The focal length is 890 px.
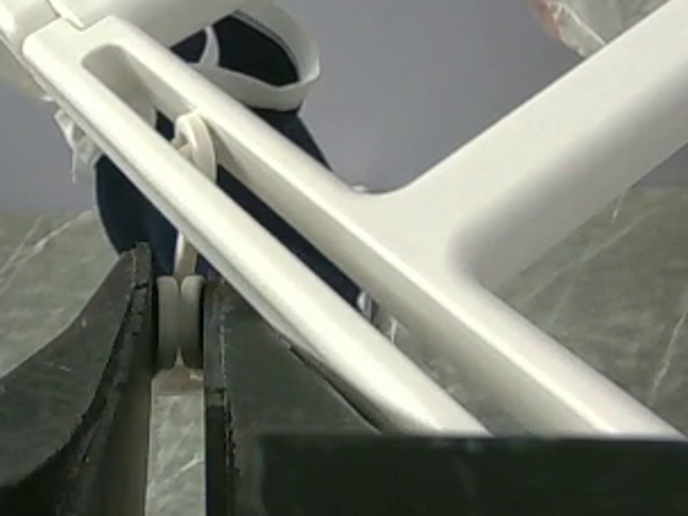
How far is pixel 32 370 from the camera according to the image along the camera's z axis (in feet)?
0.305

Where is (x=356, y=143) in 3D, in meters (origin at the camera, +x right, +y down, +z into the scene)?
(0.009, -0.093, 0.726)

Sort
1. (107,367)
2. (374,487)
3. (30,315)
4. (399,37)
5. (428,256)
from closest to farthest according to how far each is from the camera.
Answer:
(374,487)
(107,367)
(428,256)
(399,37)
(30,315)

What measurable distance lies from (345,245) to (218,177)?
25 millimetres

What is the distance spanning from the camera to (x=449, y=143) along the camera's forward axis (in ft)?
2.295

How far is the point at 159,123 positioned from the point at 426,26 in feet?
1.571

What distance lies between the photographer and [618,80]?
0.144 meters

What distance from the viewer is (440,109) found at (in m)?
0.668

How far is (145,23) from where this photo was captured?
16.1 cm

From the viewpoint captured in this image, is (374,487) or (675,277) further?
(675,277)

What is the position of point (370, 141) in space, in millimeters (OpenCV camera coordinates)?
(20, -94, 719)

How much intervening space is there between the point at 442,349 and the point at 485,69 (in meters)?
0.527

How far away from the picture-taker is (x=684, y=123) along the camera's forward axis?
14.8cm

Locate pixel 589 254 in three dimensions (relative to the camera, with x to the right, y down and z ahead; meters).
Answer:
(0.171, -0.004, 0.663)

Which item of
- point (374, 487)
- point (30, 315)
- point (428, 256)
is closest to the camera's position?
point (374, 487)

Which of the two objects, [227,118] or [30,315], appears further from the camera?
[30,315]

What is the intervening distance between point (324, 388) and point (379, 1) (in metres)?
0.536

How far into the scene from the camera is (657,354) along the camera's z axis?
60.4cm

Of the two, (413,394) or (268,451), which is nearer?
(268,451)

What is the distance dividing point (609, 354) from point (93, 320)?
1.797 feet

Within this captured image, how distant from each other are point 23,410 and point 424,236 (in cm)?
6.2

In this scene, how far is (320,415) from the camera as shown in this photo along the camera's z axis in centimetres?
8.5

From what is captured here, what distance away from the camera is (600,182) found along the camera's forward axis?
0.139 m
